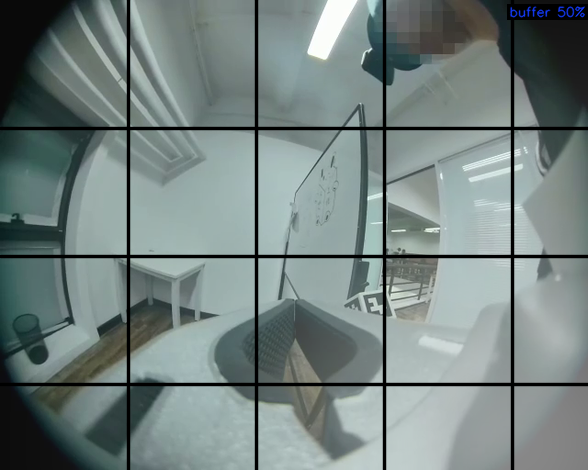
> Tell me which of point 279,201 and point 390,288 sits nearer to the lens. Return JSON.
{"answer": "point 279,201"}
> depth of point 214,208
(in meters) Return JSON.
{"answer_m": 1.51}
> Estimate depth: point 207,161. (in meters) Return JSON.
{"answer_m": 1.50}
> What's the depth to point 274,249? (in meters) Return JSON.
{"answer_m": 1.64}
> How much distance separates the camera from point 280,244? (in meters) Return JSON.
{"answer_m": 1.66}
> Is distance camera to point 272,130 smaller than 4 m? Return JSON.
{"answer": true}
